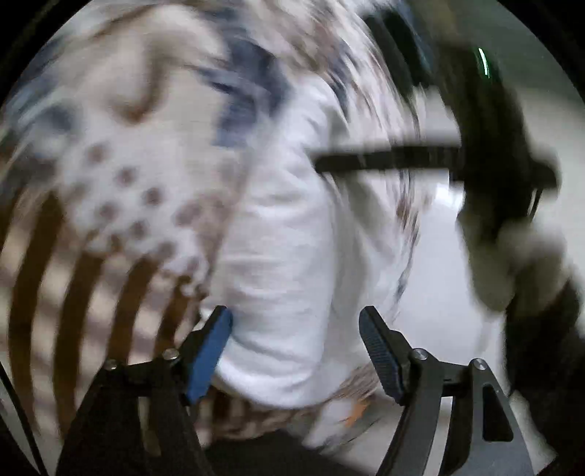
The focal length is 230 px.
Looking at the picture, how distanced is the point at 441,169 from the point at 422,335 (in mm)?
744

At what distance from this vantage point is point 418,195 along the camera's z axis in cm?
57.6

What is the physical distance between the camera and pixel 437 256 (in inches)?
28.03

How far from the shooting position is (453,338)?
1.998 ft

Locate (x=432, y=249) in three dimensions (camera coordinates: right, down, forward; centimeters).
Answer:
(51.6, -0.2, 72.5)

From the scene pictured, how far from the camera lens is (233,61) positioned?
11.2cm

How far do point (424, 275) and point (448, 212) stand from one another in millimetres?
279

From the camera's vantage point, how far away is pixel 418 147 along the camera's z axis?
11.8 centimetres

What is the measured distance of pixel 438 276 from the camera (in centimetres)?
69.3

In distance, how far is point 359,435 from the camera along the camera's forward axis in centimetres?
58.0

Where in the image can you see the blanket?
[84, 278]

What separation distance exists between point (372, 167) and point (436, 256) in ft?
2.453

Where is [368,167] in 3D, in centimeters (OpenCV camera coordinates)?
(5.1, -5.7, 14.2)

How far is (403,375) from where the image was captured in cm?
6.6

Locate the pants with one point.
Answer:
(285,238)
